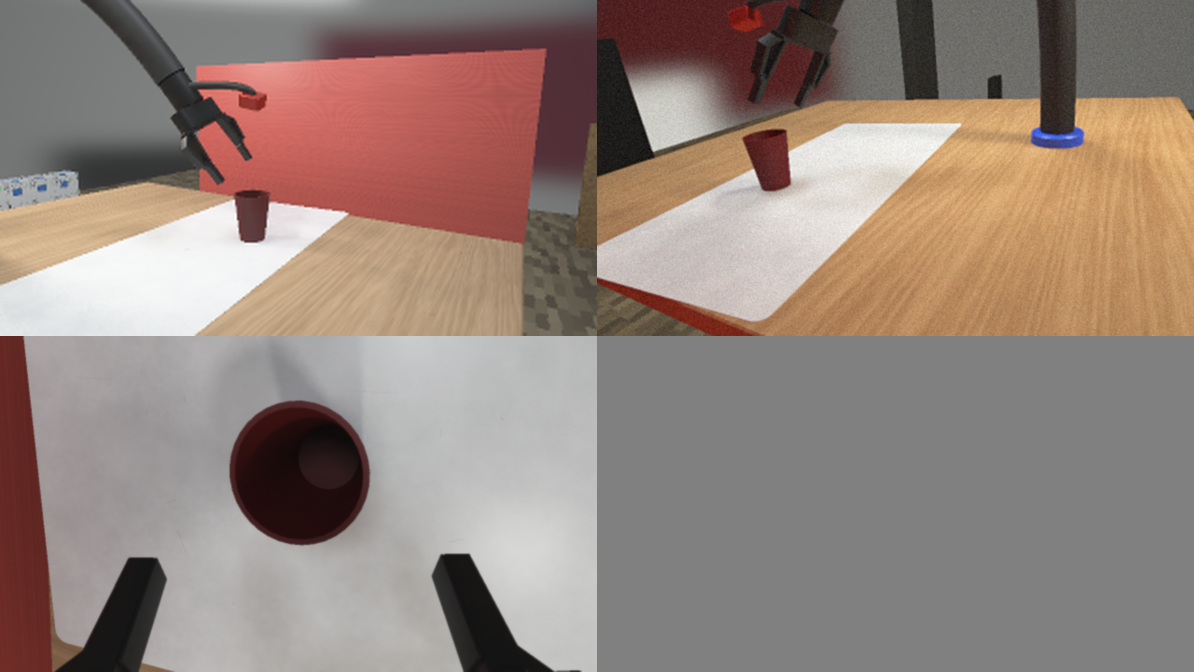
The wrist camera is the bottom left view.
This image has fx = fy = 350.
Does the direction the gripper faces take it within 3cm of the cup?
no
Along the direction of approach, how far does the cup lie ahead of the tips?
~12.1cm
